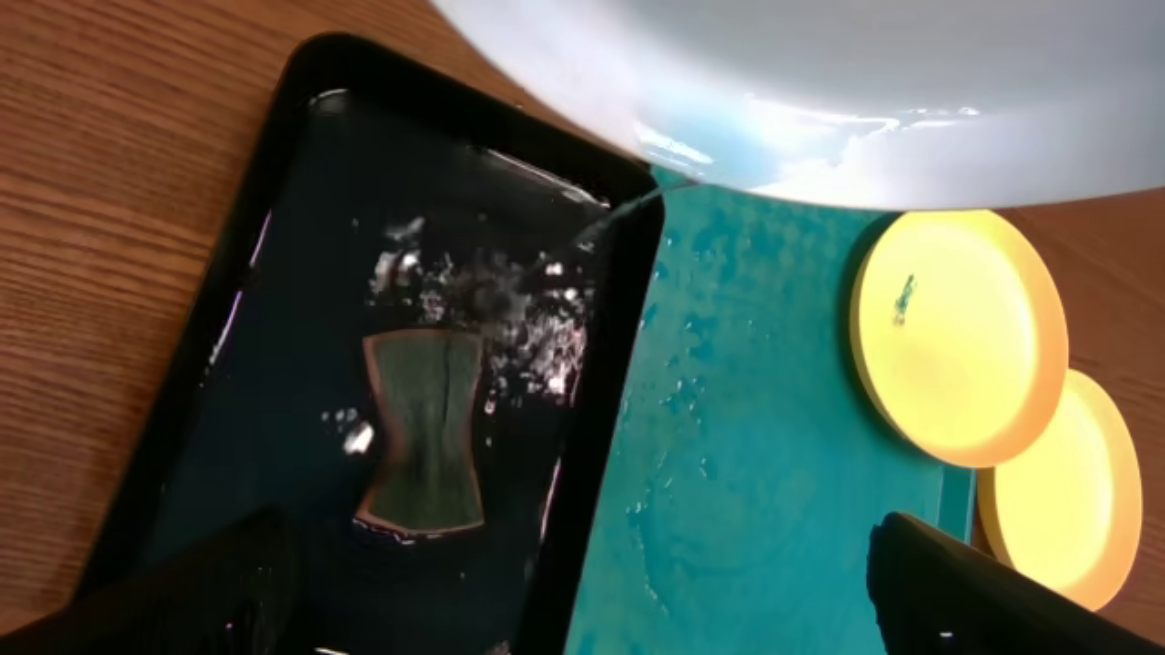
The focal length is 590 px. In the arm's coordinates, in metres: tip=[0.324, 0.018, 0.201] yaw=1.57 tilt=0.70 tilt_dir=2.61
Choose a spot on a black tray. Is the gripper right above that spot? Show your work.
Black tray: at (390, 146)
Going straight down, the gripper lands at: (418, 453)
Gap right in the image ≈ -0.019 m
Gap up in the image ≈ 0.147 m
Image right, in the arm's axes = (cos(yaw), sin(yaw)) = (cos(1.57), sin(1.57)) = (0.001, 1.000)
Image up, in the arm's axes = (-sin(yaw), cos(yaw)) = (-1.000, 0.001)
Move = gap right × image right + gap up × image up = -0.019 × (0.001, 1.000) + 0.147 × (-1.000, 0.001) = (-0.147, -0.019) m
Goal = tip + move = (0.324, 0.018) + (-0.147, -0.019) = (0.177, -0.001) m
Length of the move = √((-0.147)² + (-0.019)²) = 0.148 m
Lined up (within 0.02 m)? 0.148 ≥ 0.02, so no
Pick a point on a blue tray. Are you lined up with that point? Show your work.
Blue tray: at (761, 466)
Going straight down, the gripper lands at: (418, 453)
Gap right in the image ≈ 0.205 m
Gap up in the image ≈ -0.012 m
Image right, in the arm's axes = (cos(yaw), sin(yaw)) = (cos(1.57), sin(1.57)) = (0.001, 1.000)
Image up, in the arm's axes = (-sin(yaw), cos(yaw)) = (-1.000, 0.001)
Move = gap right × image right + gap up × image up = 0.205 × (0.001, 1.000) + (-0.012) × (-1.000, 0.001) = (0.012, 0.205) m
Goal = tip + move = (0.324, 0.018) + (0.012, 0.205) = (0.336, 0.223) m
Length of the move = √(0.012² + 0.205²) = 0.205 m
Lined up (within 0.02 m)? 0.205 ≥ 0.02, so no
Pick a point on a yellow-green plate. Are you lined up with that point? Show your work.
Yellow-green plate: at (956, 312)
Going straight down, the gripper lands at: (418, 453)
Gap right in the image ≈ 0.382 m
Gap up in the image ≈ 0.095 m
Image right, in the arm's axes = (cos(yaw), sin(yaw)) = (cos(1.57), sin(1.57)) = (0.001, 1.000)
Image up, in the arm's axes = (-sin(yaw), cos(yaw)) = (-1.000, 0.001)
Move = gap right × image right + gap up × image up = 0.382 × (0.001, 1.000) + 0.095 × (-1.000, 0.001) = (-0.095, 0.382) m
Goal = tip + move = (0.324, 0.018) + (-0.095, 0.382) = (0.229, 0.400) m
Length of the move = √((-0.095)² + 0.382²) = 0.394 m
Lined up (within 0.02 m)? 0.394 ≥ 0.02, so no
